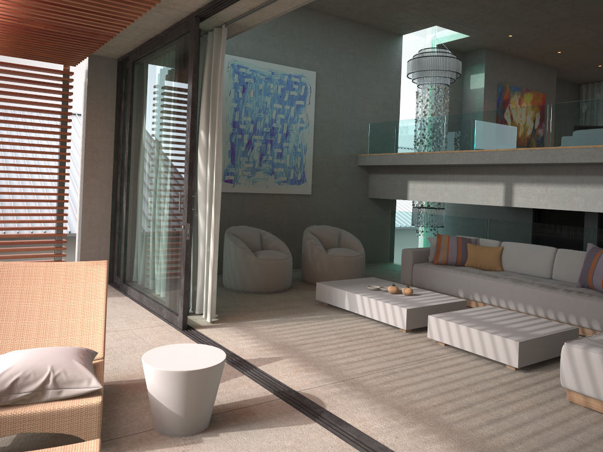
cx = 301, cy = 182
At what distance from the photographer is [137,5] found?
13.7 ft

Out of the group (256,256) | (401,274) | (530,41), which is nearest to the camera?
(256,256)

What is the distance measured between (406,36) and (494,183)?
4050 mm

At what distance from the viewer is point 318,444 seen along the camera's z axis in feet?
9.26

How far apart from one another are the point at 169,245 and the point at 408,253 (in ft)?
10.8

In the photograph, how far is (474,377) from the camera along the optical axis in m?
3.88

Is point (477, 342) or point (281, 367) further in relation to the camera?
point (477, 342)

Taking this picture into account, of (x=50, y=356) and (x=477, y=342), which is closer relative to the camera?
(x=50, y=356)

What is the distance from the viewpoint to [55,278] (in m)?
3.45

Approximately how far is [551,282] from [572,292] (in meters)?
0.53

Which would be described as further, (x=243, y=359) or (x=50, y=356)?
(x=243, y=359)

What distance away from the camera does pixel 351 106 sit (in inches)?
361

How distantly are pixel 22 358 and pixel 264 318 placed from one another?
9.45 feet

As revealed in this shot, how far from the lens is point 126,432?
288 centimetres

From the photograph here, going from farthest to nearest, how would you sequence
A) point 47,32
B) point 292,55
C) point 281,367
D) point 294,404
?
1. point 292,55
2. point 47,32
3. point 281,367
4. point 294,404

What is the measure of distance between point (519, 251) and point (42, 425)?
563cm

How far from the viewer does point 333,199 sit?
899cm

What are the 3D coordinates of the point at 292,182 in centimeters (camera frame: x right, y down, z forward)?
(-15, 1, 845)

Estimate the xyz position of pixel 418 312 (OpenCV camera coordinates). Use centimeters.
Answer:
(113, 126, 502)

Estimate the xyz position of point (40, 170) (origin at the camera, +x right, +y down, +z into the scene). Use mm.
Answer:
(-5560, -255, 11078)

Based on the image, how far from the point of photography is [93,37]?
5.15m

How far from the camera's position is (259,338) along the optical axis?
4.64m

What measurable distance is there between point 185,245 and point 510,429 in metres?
3.01
